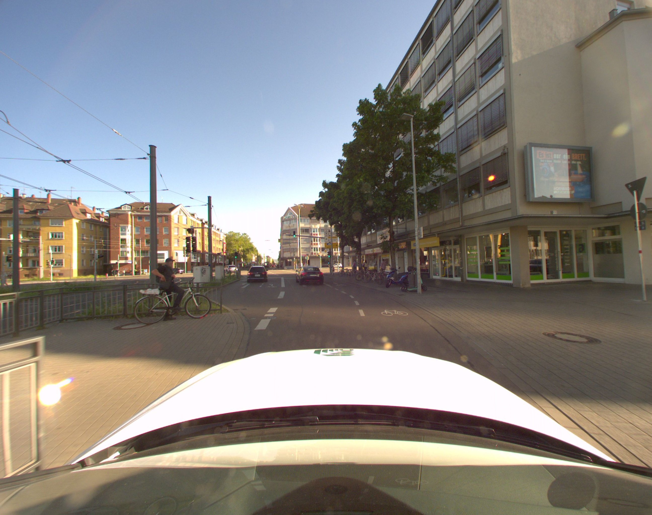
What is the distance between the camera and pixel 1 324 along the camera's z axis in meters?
7.09

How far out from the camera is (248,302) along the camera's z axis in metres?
10.3

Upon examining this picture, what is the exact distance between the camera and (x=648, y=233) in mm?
10943

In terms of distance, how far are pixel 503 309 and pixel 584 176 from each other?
35.0 feet

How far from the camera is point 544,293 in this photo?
32.2 ft

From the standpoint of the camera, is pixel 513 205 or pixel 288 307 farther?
pixel 513 205

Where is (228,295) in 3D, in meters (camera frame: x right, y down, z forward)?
(-5.30, 2.01, 12.68)

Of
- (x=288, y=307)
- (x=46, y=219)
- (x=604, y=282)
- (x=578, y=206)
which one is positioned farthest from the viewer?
(x=46, y=219)

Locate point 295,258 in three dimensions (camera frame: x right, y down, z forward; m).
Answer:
(-10.96, 0.83, 76.56)

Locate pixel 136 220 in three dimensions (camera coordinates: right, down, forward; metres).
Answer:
(-52.56, -9.62, 66.22)

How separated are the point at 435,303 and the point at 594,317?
12.5 feet

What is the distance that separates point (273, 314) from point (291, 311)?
2.03ft

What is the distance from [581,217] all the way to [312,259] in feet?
228

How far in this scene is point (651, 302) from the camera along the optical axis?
772 cm

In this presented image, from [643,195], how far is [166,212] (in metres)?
83.0

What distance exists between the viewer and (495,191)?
13.2 meters

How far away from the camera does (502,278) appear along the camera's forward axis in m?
13.0

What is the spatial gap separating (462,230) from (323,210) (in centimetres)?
1236

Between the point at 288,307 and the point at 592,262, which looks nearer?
the point at 288,307

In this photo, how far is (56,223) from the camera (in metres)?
59.9

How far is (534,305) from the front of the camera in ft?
25.9

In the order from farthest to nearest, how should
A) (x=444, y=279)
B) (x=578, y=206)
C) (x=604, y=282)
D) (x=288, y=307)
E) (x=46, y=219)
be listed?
(x=46, y=219) → (x=444, y=279) → (x=578, y=206) → (x=604, y=282) → (x=288, y=307)

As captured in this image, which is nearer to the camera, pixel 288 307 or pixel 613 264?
pixel 288 307
